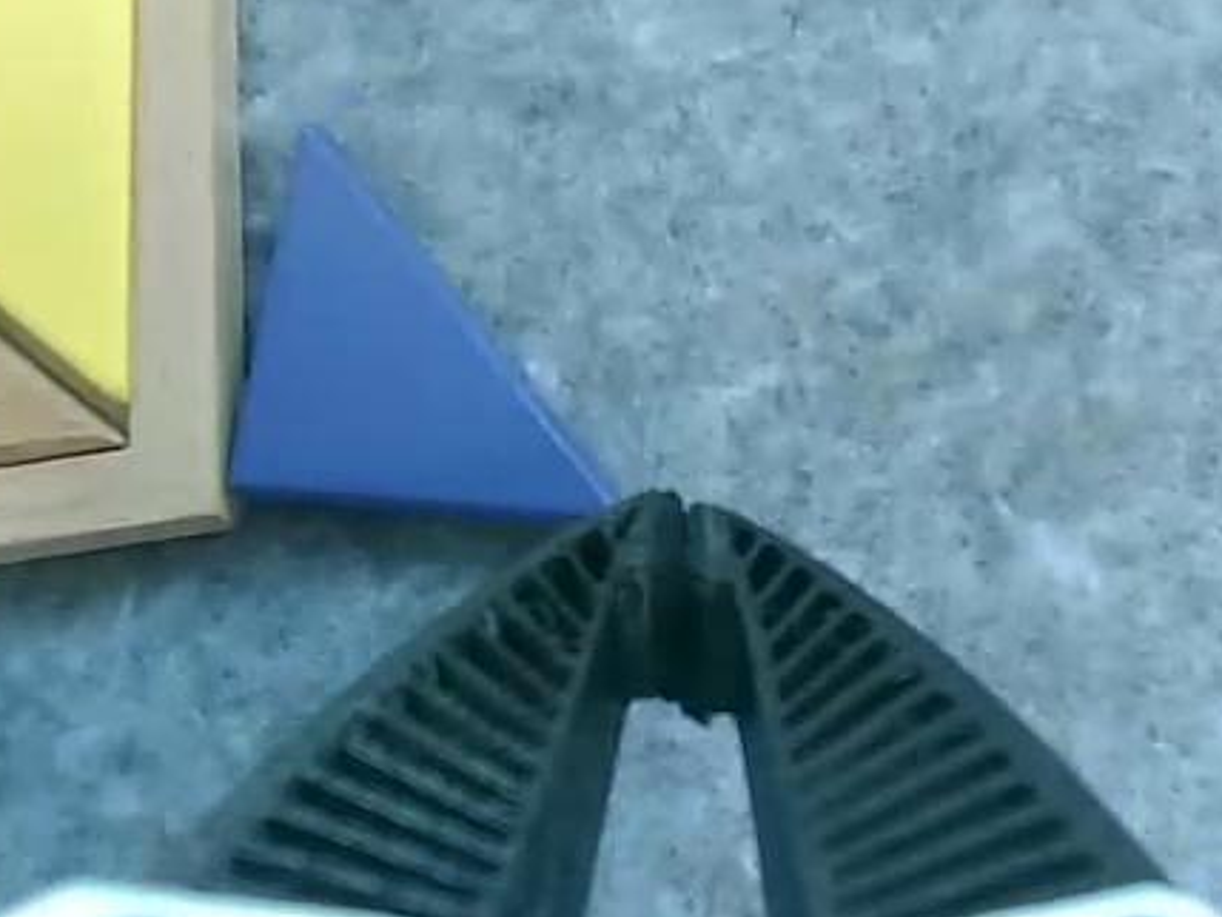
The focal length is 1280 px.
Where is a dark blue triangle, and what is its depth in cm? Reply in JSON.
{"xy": [380, 357], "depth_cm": 15.4}
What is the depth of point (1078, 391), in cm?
16.0
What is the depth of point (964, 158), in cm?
17.1
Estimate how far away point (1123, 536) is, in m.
0.15
